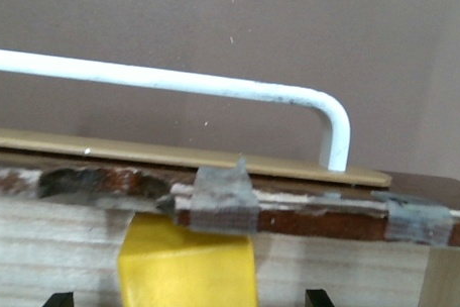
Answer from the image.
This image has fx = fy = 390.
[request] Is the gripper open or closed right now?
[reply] The gripper looks open, with its two dark tips apart at the bottom of the view.
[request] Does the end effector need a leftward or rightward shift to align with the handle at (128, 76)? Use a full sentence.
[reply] Compared with the jaws, the handle at (128, 76) is off to the left.
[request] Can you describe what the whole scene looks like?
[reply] A pale, bent bar sits on a tan strip against a plain grey-brown surface. Below it runs a worn, dark reddish-brown edge patched with pieces of greyish tape. Under that edge, a bright yellow block-like object stands in front of a pale, striped surface.
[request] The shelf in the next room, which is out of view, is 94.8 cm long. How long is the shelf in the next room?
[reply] 94.8 cm
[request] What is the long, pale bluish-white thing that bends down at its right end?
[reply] It looks like a bar-shaped handle.
